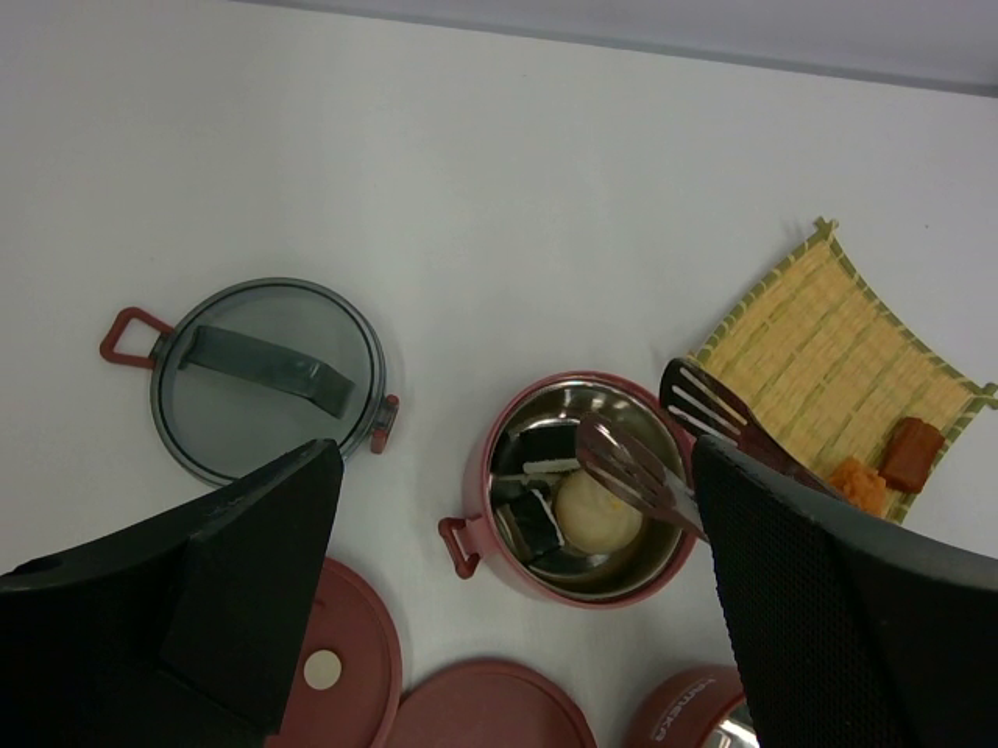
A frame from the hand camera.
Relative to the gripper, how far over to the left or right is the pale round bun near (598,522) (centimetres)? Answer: Right: 5.6 centimetres.
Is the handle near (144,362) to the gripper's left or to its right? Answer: Left.
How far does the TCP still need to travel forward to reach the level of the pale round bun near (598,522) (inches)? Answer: About 3.9 inches.
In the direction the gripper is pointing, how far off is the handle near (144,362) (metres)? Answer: About 0.171 metres.
